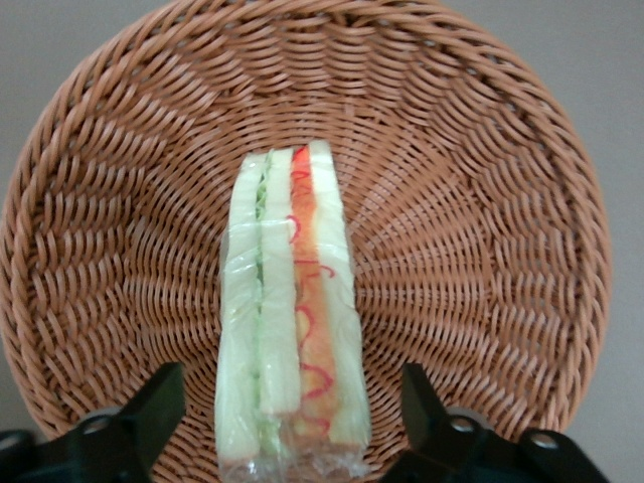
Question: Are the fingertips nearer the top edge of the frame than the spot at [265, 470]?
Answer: Yep.

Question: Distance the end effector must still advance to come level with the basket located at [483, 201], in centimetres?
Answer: 6.6 cm or so.

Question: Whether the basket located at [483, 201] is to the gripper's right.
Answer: Yep

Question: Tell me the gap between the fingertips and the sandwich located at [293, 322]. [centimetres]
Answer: About 4.2 cm from the sandwich located at [293, 322].

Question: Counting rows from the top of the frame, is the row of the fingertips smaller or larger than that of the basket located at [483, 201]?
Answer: The row number is larger for the fingertips.

